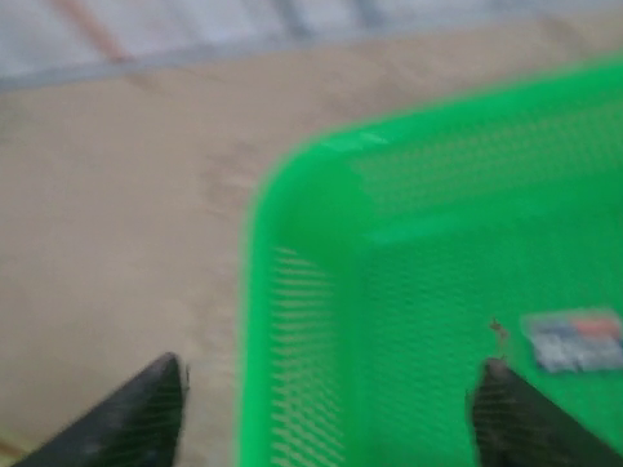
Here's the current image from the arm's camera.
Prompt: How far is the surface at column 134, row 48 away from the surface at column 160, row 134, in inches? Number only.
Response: 6.7

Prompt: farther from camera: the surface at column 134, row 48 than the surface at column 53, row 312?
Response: Yes.

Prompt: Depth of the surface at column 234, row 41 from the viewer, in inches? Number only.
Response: 23.2

